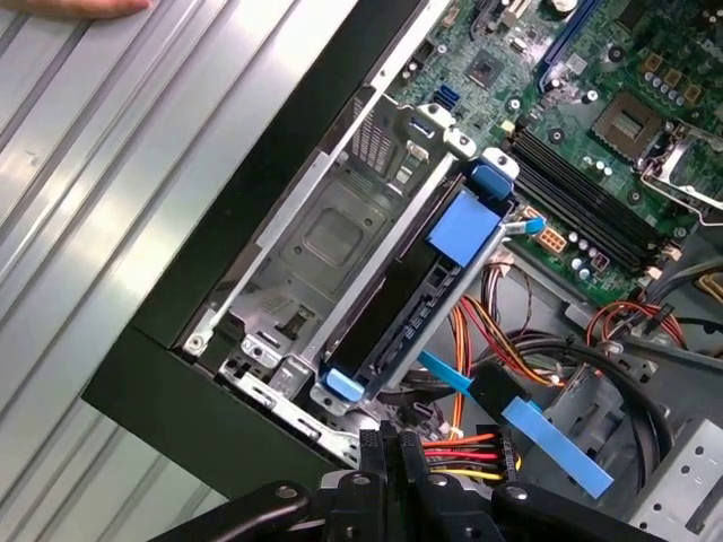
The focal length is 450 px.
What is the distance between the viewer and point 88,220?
0.337m

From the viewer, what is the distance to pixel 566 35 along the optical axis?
0.322 metres

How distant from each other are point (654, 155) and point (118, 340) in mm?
367

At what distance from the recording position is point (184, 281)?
16.8 centimetres

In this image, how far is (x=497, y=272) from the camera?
12.66 inches

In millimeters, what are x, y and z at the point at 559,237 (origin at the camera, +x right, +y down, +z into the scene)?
(142, -28, 318)

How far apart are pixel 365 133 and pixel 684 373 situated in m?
0.232

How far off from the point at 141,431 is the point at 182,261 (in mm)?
68

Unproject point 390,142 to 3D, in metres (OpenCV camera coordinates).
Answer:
(0.015, -0.072, 0.241)

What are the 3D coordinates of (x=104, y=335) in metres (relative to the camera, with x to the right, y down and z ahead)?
(-0.199, 0.046, 0.343)

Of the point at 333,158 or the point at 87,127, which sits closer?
the point at 333,158

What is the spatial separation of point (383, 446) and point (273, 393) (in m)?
0.059

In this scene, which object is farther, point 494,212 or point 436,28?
point 436,28

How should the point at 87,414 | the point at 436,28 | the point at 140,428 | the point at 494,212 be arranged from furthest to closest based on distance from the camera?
the point at 87,414 → the point at 436,28 → the point at 494,212 → the point at 140,428

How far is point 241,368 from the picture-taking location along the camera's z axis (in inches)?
7.32

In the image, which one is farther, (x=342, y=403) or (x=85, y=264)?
(x=85, y=264)

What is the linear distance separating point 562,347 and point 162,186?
0.310 meters

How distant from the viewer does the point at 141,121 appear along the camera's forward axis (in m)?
0.335

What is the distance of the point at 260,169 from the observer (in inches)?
6.60

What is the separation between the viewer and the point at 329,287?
340mm

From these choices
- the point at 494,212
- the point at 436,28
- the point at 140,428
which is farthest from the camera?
the point at 436,28

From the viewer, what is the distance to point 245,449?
0.567 feet

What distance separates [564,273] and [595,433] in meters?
0.128
